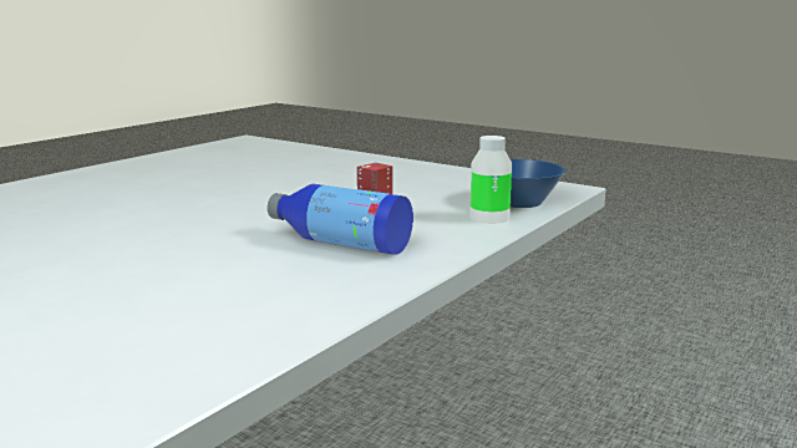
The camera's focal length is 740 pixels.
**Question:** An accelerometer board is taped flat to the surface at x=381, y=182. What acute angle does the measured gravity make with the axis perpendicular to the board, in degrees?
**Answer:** 90

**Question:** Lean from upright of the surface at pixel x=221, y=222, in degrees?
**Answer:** 90

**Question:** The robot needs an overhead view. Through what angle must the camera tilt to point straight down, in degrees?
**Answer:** 73

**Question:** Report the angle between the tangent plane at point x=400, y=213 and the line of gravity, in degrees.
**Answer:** 0

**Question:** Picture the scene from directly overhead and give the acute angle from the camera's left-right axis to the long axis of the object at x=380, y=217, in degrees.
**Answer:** 28

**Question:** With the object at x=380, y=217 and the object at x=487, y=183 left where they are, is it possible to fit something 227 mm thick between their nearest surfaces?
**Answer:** Nope.

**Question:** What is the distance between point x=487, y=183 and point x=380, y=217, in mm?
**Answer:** 181

